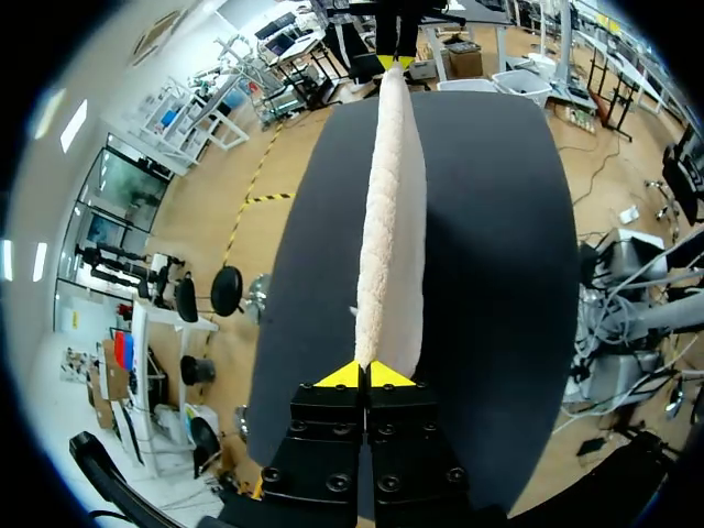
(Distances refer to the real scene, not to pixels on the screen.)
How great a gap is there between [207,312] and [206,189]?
1.612m

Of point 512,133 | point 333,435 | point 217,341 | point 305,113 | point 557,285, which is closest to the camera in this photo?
point 333,435

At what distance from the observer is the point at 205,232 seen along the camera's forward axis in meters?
2.019

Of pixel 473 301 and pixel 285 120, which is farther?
pixel 285 120

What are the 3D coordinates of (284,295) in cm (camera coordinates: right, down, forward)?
(-17.6, 5.2, 51.2)

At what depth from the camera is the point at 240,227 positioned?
1.784 metres

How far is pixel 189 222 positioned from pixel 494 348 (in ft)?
10.205

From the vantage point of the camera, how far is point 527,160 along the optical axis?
37.8 cm

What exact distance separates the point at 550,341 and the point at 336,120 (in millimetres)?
801

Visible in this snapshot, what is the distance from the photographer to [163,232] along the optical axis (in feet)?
8.594

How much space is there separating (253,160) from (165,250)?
190.1 cm

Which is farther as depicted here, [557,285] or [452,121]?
[452,121]

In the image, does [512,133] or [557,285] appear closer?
[557,285]

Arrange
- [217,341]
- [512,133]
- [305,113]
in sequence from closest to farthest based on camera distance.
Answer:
[512,133] → [217,341] → [305,113]

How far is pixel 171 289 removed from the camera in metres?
2.007

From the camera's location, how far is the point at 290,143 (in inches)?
72.27

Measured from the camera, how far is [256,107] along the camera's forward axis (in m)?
2.105

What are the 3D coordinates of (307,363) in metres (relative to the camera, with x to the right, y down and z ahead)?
(-0.111, 0.187, 0.447)

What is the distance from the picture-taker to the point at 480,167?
41.8cm

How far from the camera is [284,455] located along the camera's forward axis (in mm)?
53

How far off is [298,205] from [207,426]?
4.290ft

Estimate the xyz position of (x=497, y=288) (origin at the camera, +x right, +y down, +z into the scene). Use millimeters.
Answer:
(237, 28, 356)

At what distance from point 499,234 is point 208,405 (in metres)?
2.245
